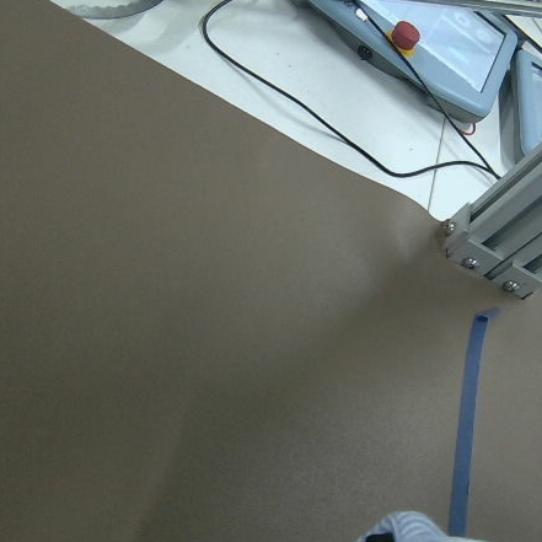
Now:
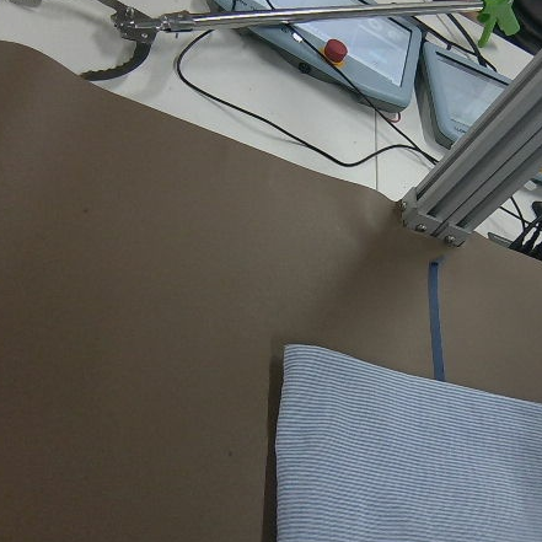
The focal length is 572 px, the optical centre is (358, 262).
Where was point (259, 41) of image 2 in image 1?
[316, 14]
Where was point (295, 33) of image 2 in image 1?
[360, 10]
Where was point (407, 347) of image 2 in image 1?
[416, 440]
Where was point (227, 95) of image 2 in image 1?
[259, 67]
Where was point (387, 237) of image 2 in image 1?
[419, 269]
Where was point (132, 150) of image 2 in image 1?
[59, 83]
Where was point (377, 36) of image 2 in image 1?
[463, 32]
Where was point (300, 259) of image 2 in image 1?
[275, 279]
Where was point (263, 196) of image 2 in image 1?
[244, 179]
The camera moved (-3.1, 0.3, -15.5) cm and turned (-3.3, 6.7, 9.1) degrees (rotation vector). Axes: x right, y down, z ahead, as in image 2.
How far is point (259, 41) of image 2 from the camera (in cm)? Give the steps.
In image 1: (316, 14)
Lens distortion: small
Without the rotation = (316, 14) rotated by (3.3, -6.7, -9.1) degrees = (202, -16)
Shift in x = 202 - 259 = -57 px
Pixels from centre = 202 - 358 = -156 px
Depth = (focal length * move right - pixels from centre * move ahead) / shift = (572 * (-3.1) - (-156) * (-15.5)) / (-57) = (-1773.2 - 2418) / (-57) = -4191.2 / (-57) = 73.5 cm
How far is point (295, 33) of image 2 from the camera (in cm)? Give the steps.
In image 1: (360, 10)
Lens distortion: small
Without the rotation = (360, 10) rotated by (3.3, -6.7, -9.1) degrees = (248, -25)
Shift in y = -25 - 33 = -58 px
Pixels from centre = -25 - 262 = -287 px
Depth = (focal length * move down - pixels from centre * move ahead) / shift = (572 * 0.3 - (-287) * (-15.5)) / (-58) = (171.6 - 4448.5) / (-58) = -4276.9 / (-58) = 73.7 cm
